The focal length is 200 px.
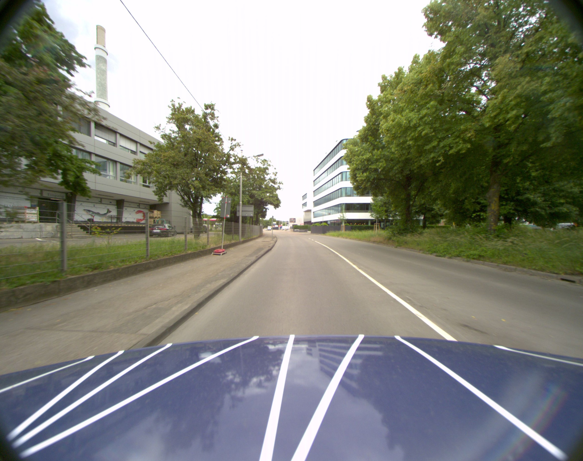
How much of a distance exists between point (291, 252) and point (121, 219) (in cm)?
2325

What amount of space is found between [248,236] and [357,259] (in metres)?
13.8

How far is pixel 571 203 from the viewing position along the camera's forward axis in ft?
49.0

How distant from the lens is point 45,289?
401 cm

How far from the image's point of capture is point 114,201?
24401 millimetres

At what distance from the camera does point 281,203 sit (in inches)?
1432

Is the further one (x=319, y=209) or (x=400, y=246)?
(x=319, y=209)

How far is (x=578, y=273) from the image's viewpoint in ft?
20.2

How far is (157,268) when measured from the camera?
7.17 metres

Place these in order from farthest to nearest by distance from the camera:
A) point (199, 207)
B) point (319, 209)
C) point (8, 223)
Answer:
point (319, 209) → point (199, 207) → point (8, 223)

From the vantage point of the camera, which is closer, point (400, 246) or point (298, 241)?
point (400, 246)

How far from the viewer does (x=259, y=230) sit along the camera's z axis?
33.2 metres

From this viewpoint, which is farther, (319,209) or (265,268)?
(319,209)

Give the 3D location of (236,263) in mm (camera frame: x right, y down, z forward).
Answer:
(-2831, 1524, 10321)

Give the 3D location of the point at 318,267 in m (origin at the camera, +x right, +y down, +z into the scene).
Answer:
(1.21, 1.62, 9.66)

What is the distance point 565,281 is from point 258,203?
32785 millimetres

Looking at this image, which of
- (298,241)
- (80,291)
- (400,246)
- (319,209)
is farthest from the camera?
(319,209)

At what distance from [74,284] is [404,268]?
10762mm

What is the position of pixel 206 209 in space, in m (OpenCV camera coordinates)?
(-6.15, -1.70, 14.61)

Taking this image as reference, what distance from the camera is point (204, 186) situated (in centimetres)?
1268

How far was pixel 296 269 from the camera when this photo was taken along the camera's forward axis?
8.70m

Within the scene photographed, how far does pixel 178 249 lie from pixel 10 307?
6930mm

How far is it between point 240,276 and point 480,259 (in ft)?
34.0
